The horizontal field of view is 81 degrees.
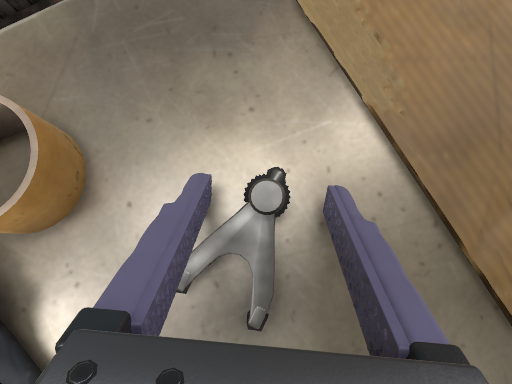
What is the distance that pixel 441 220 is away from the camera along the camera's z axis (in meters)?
0.18

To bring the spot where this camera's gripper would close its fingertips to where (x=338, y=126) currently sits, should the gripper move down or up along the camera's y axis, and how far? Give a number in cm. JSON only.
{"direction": "up", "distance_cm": 4.2}

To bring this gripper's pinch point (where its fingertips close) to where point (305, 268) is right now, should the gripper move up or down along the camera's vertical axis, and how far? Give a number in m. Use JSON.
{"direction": "down", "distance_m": 0.044}

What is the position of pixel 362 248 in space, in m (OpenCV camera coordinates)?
(0.039, 0.021, 0.112)

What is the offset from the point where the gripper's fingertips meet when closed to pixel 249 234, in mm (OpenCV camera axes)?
(-10, 23, -2)

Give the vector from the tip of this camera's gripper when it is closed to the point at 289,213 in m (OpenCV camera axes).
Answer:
(0.013, 0.012, 0.013)

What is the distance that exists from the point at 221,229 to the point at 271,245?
29 mm

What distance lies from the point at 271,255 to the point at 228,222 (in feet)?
0.10

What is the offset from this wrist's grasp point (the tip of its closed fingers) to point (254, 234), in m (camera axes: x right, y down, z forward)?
(-0.008, 0.023, -0.002)

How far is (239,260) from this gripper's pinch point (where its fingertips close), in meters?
0.04

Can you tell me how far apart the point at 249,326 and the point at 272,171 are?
0.285ft

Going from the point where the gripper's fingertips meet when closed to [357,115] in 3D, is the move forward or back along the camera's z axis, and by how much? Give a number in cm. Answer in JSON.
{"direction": "forward", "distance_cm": 2.5}

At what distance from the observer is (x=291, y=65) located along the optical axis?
0.20 m

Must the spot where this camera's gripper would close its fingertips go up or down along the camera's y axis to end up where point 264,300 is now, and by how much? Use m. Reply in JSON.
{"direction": "down", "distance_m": 0.059}

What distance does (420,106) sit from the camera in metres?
0.19

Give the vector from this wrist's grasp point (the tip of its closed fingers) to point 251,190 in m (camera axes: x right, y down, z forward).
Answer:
(-0.009, -0.001, -0.010)

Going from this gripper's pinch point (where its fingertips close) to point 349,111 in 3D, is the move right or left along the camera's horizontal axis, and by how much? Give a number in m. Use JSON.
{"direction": "right", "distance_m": 0.053}

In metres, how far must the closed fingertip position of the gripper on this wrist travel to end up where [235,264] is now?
0.05

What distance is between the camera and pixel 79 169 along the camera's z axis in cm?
17.7

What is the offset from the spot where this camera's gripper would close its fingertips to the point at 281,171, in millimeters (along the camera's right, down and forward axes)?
(7, -12, 1)
